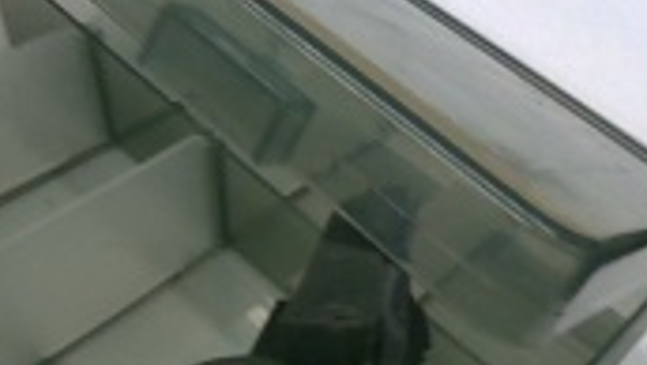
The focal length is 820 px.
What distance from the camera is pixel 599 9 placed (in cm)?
30.6

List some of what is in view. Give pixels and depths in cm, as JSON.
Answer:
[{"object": "lid", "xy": [295, 111], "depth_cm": 9.0}]

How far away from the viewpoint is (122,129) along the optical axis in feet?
0.767

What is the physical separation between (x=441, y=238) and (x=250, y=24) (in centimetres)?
3.4

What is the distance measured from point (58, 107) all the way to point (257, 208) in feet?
0.209

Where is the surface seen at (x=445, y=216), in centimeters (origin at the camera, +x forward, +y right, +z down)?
(7.8, 1.2, 0.3)

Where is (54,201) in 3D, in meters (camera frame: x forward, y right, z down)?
(0.231, -0.069, 0.005)

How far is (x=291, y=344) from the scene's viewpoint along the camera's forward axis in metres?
0.074

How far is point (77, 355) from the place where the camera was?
20.0cm

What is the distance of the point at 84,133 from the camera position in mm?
235

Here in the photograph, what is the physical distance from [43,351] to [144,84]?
6.5cm

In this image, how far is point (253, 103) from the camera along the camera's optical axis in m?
0.094

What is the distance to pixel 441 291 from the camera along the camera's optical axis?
0.257 feet

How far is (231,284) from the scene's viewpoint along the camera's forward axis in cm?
21.4
